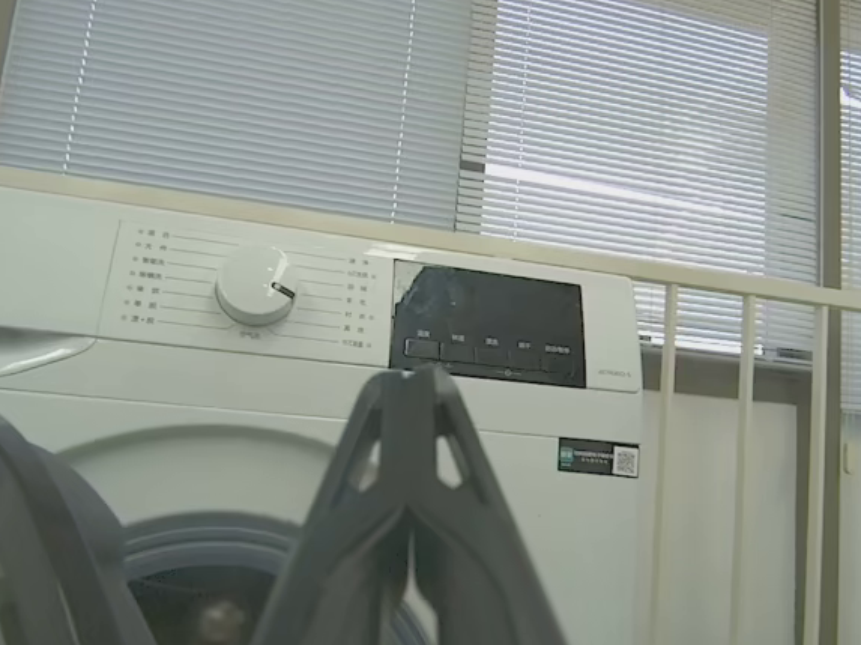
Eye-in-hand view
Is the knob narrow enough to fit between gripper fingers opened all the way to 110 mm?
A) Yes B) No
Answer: A
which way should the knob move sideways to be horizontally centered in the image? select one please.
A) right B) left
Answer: A
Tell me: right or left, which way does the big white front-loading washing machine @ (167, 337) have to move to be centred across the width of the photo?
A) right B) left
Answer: A
